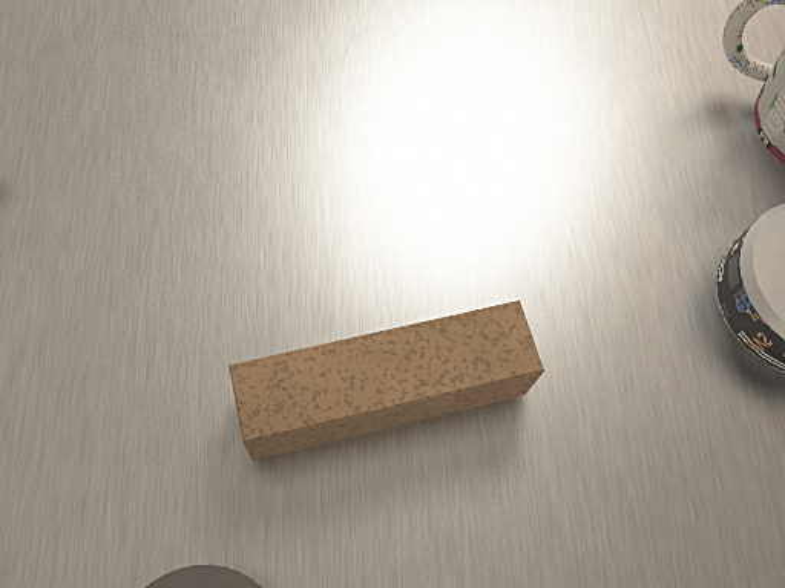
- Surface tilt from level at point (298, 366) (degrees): 0
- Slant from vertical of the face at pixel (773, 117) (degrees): 8
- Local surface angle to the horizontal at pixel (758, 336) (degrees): 90
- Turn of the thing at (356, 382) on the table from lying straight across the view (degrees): 15
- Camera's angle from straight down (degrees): 24
